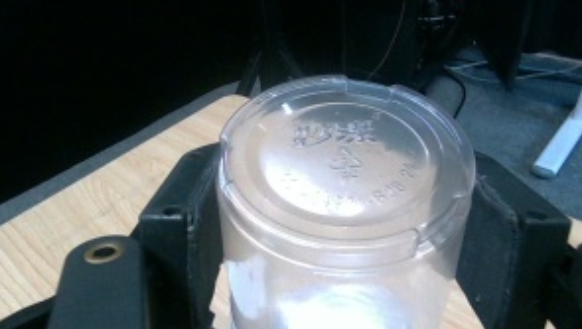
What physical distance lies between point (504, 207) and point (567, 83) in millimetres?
2055

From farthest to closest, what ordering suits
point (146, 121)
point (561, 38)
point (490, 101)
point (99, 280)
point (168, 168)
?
1. point (561, 38)
2. point (490, 101)
3. point (146, 121)
4. point (168, 168)
5. point (99, 280)

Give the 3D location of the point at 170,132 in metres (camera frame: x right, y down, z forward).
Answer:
(-0.166, -0.044, 0.592)

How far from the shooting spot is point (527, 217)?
7.2 cm

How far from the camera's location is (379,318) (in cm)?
8.3

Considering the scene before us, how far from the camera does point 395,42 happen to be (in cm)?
149.8

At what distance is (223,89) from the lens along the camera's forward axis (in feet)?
5.07

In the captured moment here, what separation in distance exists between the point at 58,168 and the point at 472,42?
5.997 ft

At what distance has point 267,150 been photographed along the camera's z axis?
3.49 inches

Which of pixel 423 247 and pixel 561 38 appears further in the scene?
pixel 561 38

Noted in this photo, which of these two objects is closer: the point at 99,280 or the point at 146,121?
the point at 99,280

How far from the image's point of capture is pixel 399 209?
0.08 metres

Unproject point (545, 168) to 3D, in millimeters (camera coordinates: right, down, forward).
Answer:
(790, 12, 1327)

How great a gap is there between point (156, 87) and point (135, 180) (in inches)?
35.20

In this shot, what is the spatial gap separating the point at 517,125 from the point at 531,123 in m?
0.05

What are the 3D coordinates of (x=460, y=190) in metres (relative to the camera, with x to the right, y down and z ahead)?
(0.032, 0.005, 0.080)

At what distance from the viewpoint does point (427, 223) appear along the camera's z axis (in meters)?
0.08

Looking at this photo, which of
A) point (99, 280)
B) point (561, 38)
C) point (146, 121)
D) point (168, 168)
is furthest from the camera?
point (561, 38)

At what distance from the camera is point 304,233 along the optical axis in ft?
0.24

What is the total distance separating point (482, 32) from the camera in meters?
1.81

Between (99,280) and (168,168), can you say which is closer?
(99,280)

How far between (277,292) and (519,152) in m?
1.57
